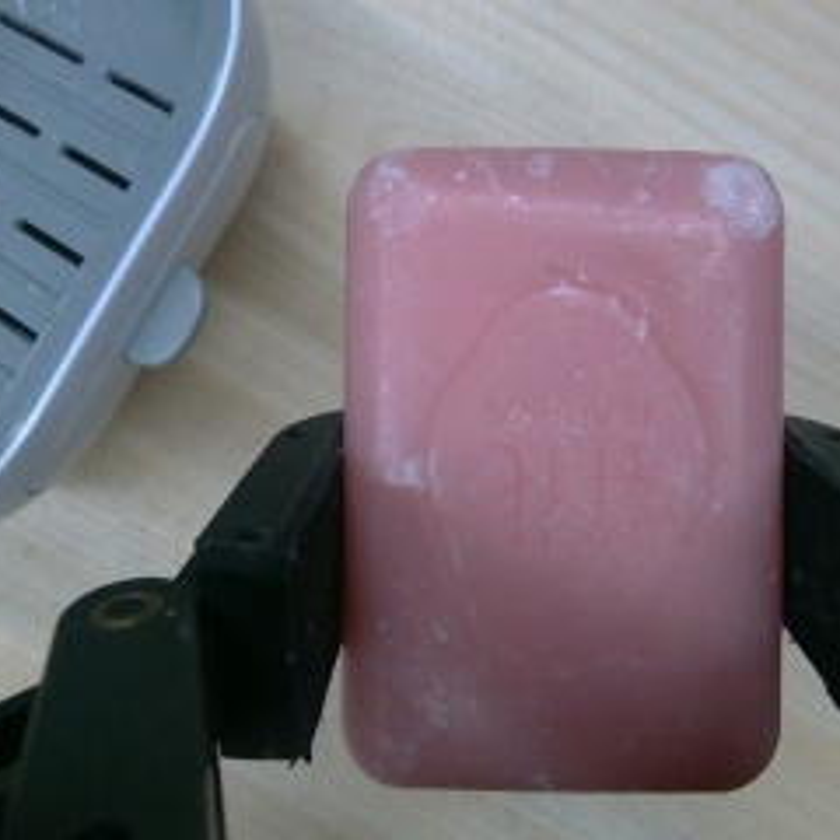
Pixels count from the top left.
Could you tell me the width of the pink soap bar (centimetres)?
4.8
The pink soap bar — how long is it (centimetres)?
6.9
Figure out whether the soap dish or the pink soap bar is nearer the camera.
pink soap bar
